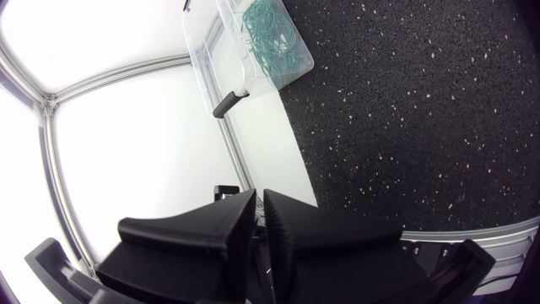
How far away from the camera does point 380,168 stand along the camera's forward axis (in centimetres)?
29.1

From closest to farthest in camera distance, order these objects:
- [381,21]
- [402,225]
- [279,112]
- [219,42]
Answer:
[381,21] < [402,225] < [219,42] < [279,112]

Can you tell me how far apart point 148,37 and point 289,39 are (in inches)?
19.79

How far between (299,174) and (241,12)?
0.41 meters

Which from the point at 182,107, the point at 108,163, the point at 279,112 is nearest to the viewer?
the point at 279,112

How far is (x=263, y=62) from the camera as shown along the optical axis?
0.28m

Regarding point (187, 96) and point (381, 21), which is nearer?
point (381, 21)

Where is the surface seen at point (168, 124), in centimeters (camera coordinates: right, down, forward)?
(-36.2, -6.9, 67.9)

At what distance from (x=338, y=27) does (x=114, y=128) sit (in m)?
0.76

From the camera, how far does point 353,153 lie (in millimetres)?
333

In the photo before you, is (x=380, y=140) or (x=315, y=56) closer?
(x=380, y=140)

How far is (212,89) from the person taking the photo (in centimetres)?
39.2

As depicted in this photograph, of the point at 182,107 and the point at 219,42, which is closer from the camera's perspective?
the point at 219,42

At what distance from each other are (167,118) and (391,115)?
71.6 centimetres

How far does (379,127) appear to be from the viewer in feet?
0.90

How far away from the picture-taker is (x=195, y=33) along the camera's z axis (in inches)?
15.11

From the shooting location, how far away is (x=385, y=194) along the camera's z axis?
0.29 meters

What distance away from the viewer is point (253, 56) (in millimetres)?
253

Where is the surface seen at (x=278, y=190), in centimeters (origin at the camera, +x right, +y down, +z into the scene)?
(5.5, 15.8, 61.8)

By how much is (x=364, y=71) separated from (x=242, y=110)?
459 mm

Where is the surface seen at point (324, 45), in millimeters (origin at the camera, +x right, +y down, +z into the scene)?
(114, -178, 307)

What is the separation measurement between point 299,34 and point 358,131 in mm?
222

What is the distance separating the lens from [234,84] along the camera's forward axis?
1.344 feet
